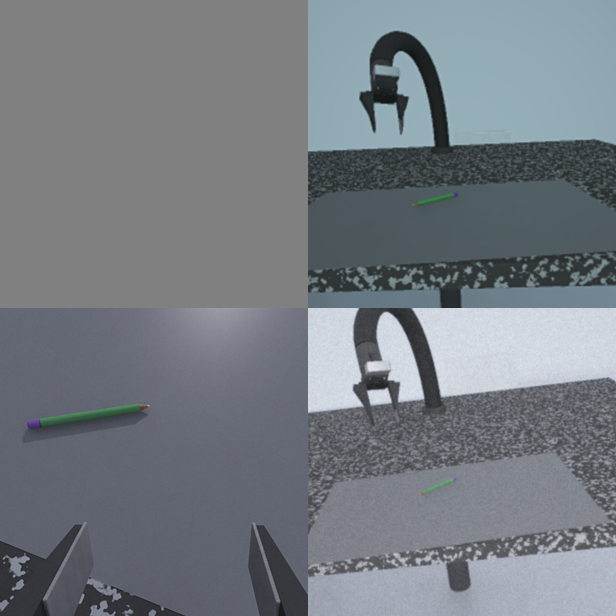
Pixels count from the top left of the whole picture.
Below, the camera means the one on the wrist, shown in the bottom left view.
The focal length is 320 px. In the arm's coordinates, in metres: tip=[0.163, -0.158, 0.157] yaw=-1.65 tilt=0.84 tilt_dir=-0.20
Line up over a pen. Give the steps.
Pen: pixel (85, 415)
Where the gripper would land if it went straight down: (156, 576)
Offset right in the image ≈ -0.063 m
Offset up in the image ≈ 0.123 m
Image right, in the arm's axes = (cos(yaw), sin(yaw)) = (cos(-1.65), sin(-1.65)) = (-0.079, -0.997)
Image up, in the arm's axes = (-sin(yaw), cos(yaw)) = (0.997, -0.079)
Move = offset right × image right + offset up × image up = -0.063 × (-0.079, -0.997) + 0.123 × (0.997, -0.079) = (0.128, 0.053) m
New position = tip + move = (0.163, -0.158) + (0.128, 0.053) = (0.291, -0.105) m
Length of the move = √(0.128² + 0.053²) = 0.139 m
Lined up to begin with (within 0.02 m)? 0.139 ≥ 0.02, so no
